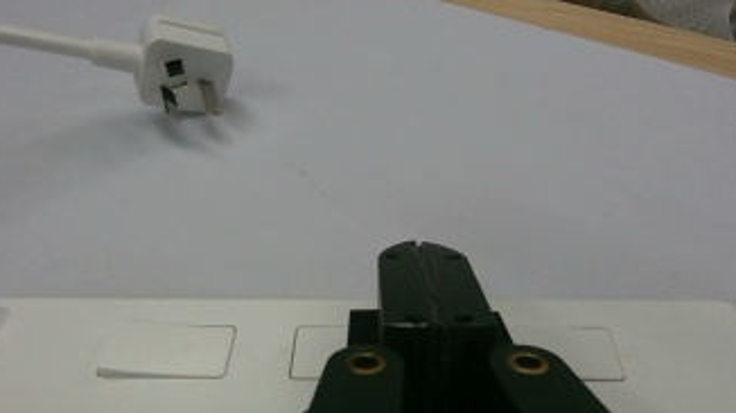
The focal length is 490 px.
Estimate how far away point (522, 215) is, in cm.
17.5
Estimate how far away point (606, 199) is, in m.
0.18
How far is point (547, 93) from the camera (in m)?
0.23
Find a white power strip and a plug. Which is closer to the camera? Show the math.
White power strip: pixel (102, 375), depth ≈ 10.9 cm
Plug: pixel (181, 75), depth ≈ 19.8 cm
Compare the depths: 10.9 < 19.8
Closer: white power strip
